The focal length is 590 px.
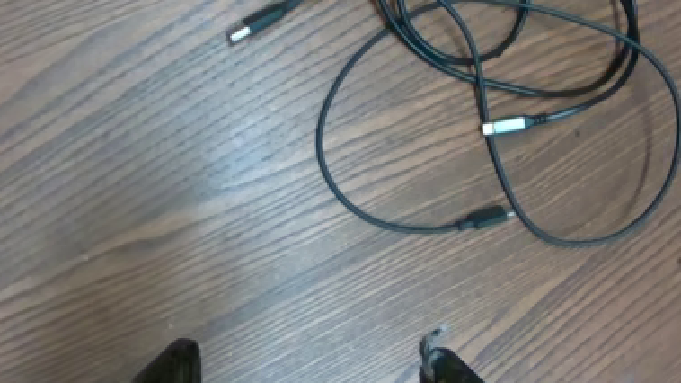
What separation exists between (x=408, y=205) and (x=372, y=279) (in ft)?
0.181

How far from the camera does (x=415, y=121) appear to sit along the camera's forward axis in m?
0.401

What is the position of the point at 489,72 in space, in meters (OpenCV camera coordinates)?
(0.106, -0.085, 0.416)

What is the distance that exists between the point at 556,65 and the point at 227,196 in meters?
0.256

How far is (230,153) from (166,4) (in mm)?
103

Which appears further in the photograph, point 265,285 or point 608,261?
point 608,261

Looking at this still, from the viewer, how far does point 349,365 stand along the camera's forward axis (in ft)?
1.281

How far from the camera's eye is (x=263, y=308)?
0.376m

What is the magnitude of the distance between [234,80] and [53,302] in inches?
6.88

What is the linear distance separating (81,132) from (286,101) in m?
0.128

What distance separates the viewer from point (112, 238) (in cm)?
35.3

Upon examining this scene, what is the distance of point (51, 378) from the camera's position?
34.5 centimetres

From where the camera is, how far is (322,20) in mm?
385

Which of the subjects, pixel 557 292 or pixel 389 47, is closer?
pixel 389 47

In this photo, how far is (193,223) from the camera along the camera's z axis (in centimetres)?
36.5

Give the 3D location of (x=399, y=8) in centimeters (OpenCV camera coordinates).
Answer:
(4.0, -12.5, 39.4)

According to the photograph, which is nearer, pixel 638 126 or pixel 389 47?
pixel 389 47

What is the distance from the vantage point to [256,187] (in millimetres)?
375

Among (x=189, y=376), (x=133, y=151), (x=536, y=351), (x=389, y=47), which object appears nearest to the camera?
(x=189, y=376)

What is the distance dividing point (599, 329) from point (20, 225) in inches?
15.74

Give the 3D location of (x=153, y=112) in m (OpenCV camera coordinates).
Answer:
(-0.117, -0.050, 0.359)

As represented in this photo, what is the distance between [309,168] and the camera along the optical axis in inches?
15.09

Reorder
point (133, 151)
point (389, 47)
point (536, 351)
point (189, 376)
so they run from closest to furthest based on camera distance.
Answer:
point (189, 376), point (133, 151), point (389, 47), point (536, 351)
